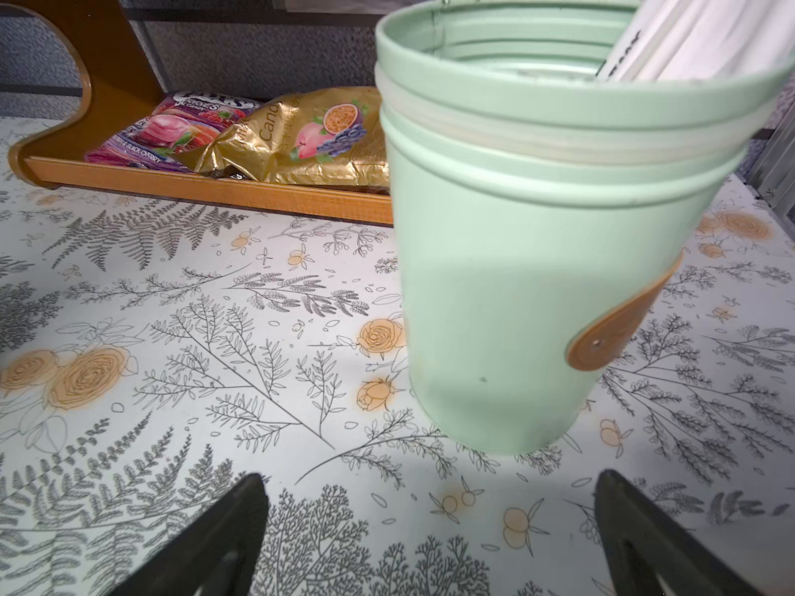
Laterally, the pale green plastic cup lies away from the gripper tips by 0.027 metres to the right.
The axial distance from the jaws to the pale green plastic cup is 0.014 metres.
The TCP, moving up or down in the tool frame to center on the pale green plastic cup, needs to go 0.078 metres up.
